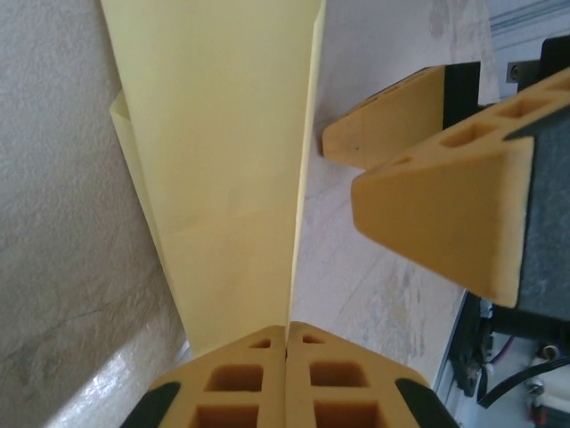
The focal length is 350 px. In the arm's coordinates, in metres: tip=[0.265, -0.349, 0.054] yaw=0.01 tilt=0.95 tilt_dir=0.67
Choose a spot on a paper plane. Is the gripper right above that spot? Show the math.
Paper plane: pixel (223, 160)
Spot straight below the gripper: (215, 319)
Error right in the picture ≈ -0.001 m
Error up in the picture ≈ 0.052 m
Picture right, in the arm's axes = (cos(yaw), sin(yaw)) = (cos(0.01), sin(0.01)) = (1.000, 0.010)
Picture up, in the arm's axes = (-sin(yaw), cos(yaw)) = (-0.010, 1.000)
Move = error right × picture right + error up × picture up = -0.001 × (1.000, 0.010) + 0.052 × (-0.010, 1.000) = (-0.002, 0.052) m
Target = tip + move = (0.265, -0.349) + (-0.002, 0.052) = (0.263, -0.297) m
Distance to move = √((-0.002)² + 0.052²) = 0.052 m
Lined up (within 0.02 m)? 0.052 ≥ 0.02, so no
